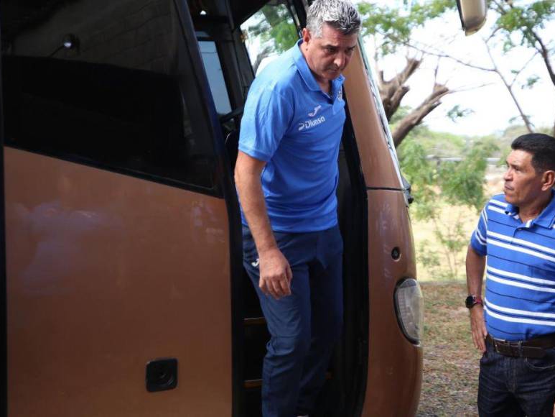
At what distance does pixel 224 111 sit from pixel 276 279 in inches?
50.9

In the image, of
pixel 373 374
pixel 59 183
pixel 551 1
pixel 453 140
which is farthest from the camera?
pixel 453 140

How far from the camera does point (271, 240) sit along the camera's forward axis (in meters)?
2.55

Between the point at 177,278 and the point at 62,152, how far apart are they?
1.75 feet

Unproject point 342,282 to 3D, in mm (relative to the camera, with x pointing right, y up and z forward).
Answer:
(263, -299, 3004)

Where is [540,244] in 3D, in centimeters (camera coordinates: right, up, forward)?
(93, -13, 262)

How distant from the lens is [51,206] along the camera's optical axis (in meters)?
2.29

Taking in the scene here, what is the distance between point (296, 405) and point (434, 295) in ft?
18.9

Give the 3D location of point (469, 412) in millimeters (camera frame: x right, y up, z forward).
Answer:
(1211, -1286, 4683)

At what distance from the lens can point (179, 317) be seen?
96.2 inches

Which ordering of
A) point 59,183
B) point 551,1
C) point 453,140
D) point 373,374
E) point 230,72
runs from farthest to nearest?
1. point 453,140
2. point 551,1
3. point 230,72
4. point 373,374
5. point 59,183

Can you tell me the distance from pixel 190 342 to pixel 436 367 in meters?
3.63

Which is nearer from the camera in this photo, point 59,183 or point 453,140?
point 59,183

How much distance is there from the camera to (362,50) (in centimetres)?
315

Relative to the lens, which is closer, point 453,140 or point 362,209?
point 362,209

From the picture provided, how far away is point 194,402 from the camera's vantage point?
2.48 m

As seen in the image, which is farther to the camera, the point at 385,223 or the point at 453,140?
the point at 453,140

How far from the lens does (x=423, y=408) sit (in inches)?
188

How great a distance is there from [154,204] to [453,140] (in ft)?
38.5

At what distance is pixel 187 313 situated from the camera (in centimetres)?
245

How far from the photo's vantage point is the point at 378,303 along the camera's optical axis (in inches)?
113

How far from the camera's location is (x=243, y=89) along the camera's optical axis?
3637mm

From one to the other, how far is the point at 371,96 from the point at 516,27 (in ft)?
14.9
